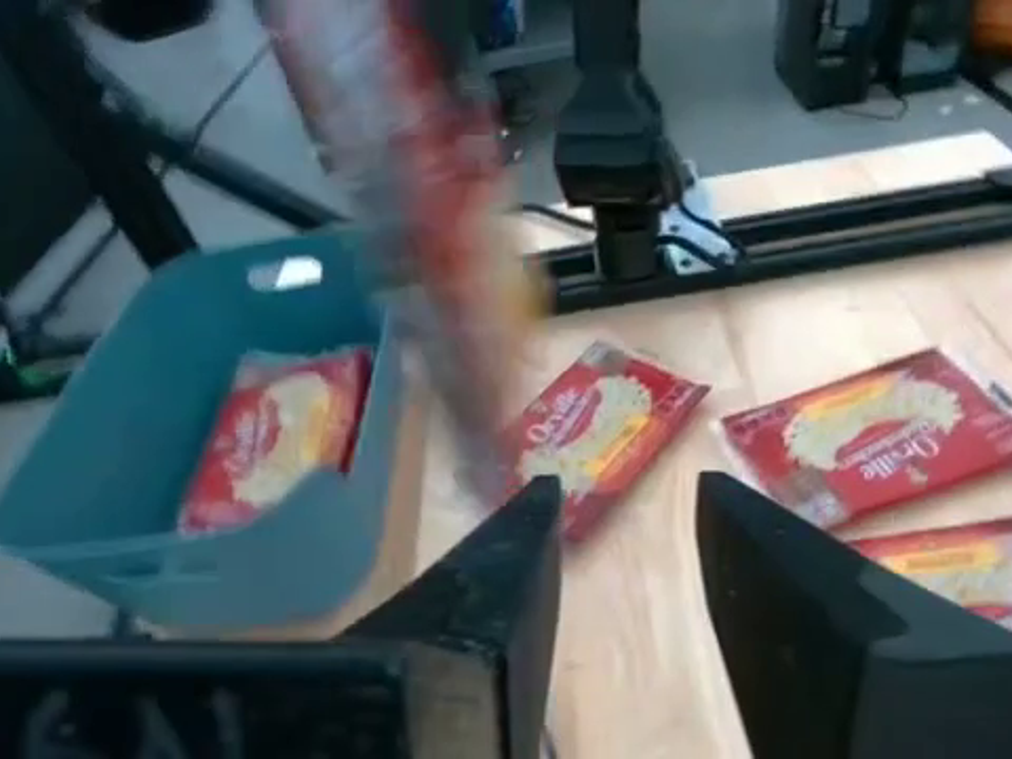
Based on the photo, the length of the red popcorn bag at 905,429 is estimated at 17.2 cm.
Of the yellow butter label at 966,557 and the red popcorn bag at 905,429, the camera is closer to the yellow butter label.
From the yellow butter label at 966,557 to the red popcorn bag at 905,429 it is 9.1 cm.
